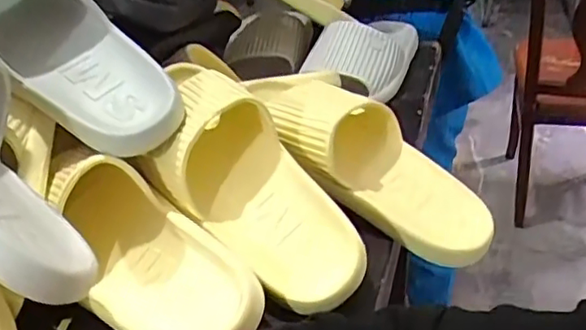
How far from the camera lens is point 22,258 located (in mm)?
351

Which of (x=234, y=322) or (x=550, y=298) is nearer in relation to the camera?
(x=234, y=322)

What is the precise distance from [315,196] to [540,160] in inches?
74.20

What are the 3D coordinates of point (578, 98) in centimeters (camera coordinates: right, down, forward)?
(75.2, -17.5, 159.6)

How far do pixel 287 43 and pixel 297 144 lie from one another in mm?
321

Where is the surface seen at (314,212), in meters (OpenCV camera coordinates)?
(0.016, 0.036, 0.462)

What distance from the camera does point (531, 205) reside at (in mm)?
2084

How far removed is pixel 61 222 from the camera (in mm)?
421

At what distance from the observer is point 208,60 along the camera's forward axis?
0.645m

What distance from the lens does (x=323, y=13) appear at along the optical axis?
2.444ft

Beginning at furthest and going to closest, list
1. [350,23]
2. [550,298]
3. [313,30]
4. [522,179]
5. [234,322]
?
[522,179], [550,298], [313,30], [350,23], [234,322]

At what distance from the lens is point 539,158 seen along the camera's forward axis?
2.143 m

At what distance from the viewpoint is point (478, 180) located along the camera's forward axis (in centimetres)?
214.8

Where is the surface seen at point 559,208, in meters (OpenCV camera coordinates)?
(0.915, 0.149, 2.076)

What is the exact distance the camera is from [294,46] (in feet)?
2.711

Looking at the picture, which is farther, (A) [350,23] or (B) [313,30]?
(B) [313,30]

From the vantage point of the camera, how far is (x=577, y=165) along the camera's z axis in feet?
7.216

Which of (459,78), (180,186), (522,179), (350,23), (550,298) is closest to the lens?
(180,186)

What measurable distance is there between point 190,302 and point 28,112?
0.209m

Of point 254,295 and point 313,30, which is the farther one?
point 313,30

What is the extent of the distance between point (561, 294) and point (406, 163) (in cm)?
143.7

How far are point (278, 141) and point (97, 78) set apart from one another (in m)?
0.151

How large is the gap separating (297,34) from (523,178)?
1541 millimetres
